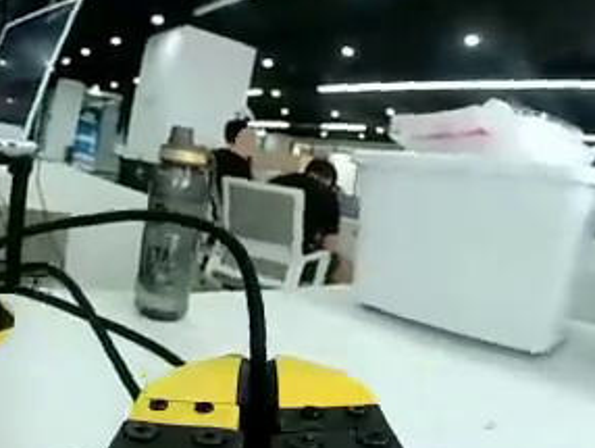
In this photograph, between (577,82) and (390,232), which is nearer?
(390,232)

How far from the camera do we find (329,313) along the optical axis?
0.71m

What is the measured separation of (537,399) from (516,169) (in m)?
0.30

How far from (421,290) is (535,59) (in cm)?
440.1

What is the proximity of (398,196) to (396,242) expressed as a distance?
0.07m

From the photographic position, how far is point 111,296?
1.864 feet

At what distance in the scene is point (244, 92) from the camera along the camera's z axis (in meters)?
5.25

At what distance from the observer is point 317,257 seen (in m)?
2.27

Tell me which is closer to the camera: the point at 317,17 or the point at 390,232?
the point at 390,232

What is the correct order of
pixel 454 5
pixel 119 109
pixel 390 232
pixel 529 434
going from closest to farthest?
pixel 529 434 < pixel 390 232 < pixel 454 5 < pixel 119 109

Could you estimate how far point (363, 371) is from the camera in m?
0.48

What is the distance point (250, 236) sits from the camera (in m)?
2.28

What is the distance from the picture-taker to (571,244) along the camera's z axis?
518mm

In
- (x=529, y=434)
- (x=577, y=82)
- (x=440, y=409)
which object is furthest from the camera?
(x=577, y=82)

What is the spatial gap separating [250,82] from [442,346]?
5.27 m

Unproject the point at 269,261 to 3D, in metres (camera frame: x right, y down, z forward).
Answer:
(-0.137, 0.187, 2.181)

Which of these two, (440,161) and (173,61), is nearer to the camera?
(440,161)

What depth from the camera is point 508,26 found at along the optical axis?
11.551ft

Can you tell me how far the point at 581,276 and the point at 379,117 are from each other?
4886mm

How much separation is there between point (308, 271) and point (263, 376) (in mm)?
2269

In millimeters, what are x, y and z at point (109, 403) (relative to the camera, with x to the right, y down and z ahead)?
(-145, 149, 309)

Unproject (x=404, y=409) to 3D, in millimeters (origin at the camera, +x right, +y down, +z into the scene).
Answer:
(104, 183, 395)

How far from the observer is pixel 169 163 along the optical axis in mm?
522
